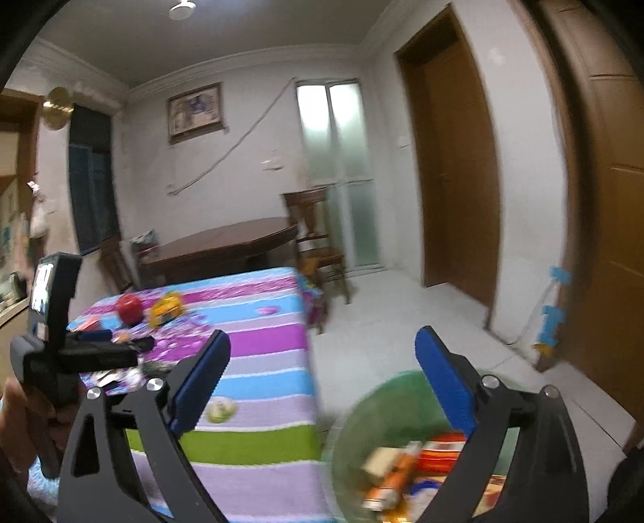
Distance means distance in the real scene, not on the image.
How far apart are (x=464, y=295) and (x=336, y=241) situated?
135.5 centimetres

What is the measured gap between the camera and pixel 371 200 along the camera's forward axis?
245.1 cm

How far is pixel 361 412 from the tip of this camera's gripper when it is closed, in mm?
166

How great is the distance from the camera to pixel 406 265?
2.334 meters

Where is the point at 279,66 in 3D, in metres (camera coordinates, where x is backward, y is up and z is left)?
(-1.866, 2.045, 0.452)

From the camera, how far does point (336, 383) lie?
3.779ft

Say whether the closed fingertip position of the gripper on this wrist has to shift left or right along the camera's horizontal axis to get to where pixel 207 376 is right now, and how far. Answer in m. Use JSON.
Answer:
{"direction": "left", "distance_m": 0.049}

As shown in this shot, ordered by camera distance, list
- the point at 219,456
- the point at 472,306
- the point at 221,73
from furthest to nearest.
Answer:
the point at 221,73, the point at 472,306, the point at 219,456

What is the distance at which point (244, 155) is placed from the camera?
2.099 metres

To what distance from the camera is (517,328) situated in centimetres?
99.8

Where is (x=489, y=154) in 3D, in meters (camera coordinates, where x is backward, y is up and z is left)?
(-1.173, 0.716, -1.037)

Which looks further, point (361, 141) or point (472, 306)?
point (361, 141)

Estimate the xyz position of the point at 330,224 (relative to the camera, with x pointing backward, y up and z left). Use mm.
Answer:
(-2466, 446, -65)

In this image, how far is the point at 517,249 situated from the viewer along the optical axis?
96.7 cm

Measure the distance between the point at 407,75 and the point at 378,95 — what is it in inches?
23.22

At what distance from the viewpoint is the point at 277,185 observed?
2226 mm

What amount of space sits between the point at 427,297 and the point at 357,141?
5.406 feet

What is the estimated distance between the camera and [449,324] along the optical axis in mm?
1439

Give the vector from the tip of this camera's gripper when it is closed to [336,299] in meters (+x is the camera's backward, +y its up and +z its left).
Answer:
(-1.927, -0.223, -0.103)

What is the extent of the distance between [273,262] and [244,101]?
163.3 cm

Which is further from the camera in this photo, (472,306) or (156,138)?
(156,138)

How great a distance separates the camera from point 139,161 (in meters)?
1.899

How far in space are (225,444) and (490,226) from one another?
172.6 cm

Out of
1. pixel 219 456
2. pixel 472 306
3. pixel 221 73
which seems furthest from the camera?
pixel 221 73

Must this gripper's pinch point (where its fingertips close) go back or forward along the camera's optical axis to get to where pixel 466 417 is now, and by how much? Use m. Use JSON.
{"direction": "back", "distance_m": 0.066}

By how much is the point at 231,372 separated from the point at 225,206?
2199 millimetres

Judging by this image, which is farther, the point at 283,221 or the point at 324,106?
the point at 324,106
